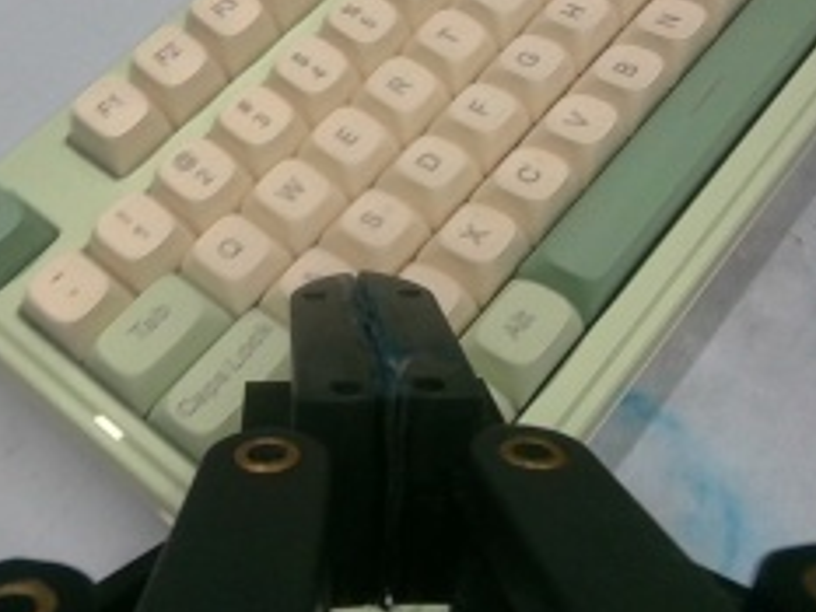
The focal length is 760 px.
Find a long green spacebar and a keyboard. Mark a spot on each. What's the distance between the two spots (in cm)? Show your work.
Long green spacebar: pixel (611, 225), depth ≈ 15.4 cm
Keyboard: pixel (513, 134), depth ≈ 16.8 cm
Offset across the image ≈ 2.8 cm
Depth offset = 16.8 - 15.4 = 1.4 cm
Total distance = √(offset across the image² + depth offset²) = √(2.8² + 1.4²) = 3.1 cm
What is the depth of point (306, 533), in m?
0.067
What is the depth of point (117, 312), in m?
0.156
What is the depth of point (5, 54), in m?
0.241
